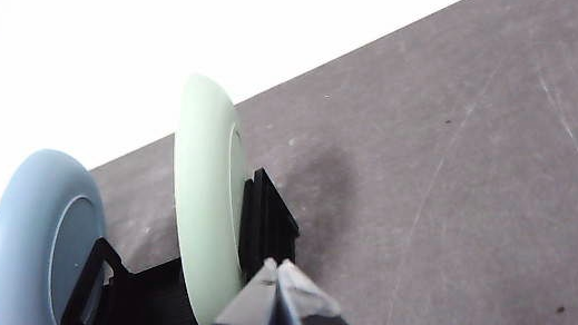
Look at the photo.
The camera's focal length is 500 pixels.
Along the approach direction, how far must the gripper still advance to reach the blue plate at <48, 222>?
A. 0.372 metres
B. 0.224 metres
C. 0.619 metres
B
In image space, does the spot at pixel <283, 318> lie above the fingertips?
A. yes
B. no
B
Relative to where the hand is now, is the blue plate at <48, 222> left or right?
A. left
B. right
A
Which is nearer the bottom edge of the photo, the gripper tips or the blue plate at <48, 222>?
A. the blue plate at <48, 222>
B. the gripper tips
B
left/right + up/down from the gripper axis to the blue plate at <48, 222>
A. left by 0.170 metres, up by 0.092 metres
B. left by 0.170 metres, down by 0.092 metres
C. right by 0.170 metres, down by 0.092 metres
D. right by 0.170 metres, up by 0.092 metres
B
